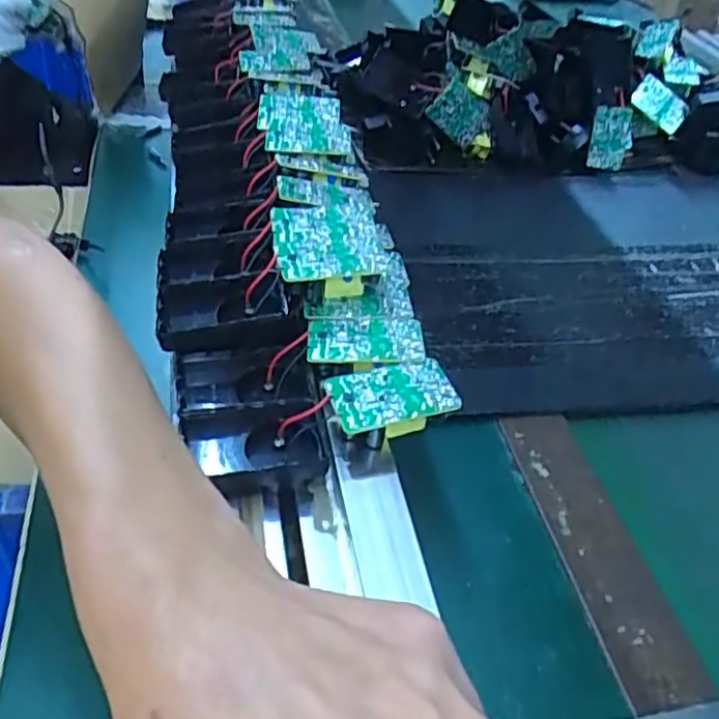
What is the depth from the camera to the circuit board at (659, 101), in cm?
77.1
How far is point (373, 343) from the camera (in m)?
0.382
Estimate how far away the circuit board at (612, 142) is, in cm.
76.0
